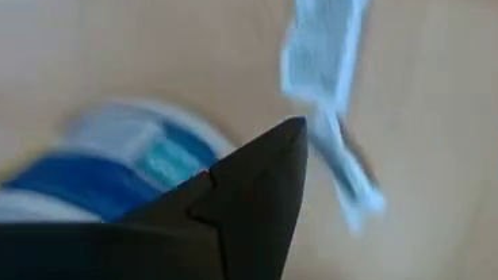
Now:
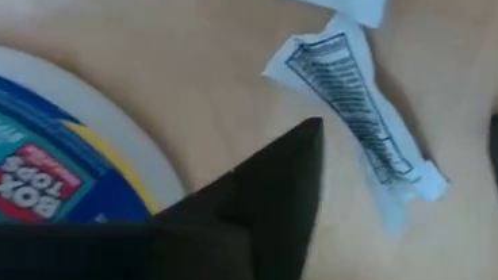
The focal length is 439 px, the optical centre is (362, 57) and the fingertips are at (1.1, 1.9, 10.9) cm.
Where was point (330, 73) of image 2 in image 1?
[318, 137]
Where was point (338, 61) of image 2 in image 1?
[322, 129]
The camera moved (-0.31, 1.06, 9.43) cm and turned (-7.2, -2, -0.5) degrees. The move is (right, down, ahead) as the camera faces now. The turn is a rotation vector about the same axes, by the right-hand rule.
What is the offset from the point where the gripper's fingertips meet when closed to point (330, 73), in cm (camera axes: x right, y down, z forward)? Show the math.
Match in image 1: (318, 137)
Lens distortion: small
Without the rotation = (318, 137) rotated by (7.2, 2, 0.5) degrees = (334, 81)
Disparity in y = 81 - 73 = 8 px, too small to triangulate
Estimated depth: about 10.8 cm
Right of the camera = (x - centre x) * depth / focal length = (330 - 362) * 10.8 / 439 = -0.8 cm
Down from the camera = (y - centre y) * depth / focal length = (73 - 57) * 10.8 / 439 = 0.4 cm
From the fingertips = (right, down, depth) - fingertips = (-0.8, 0.4, 10.8) - (1.1, 1.9, 10.9) = (-1.9, -1.5, -0.1) cm
Between the fingers? maybe
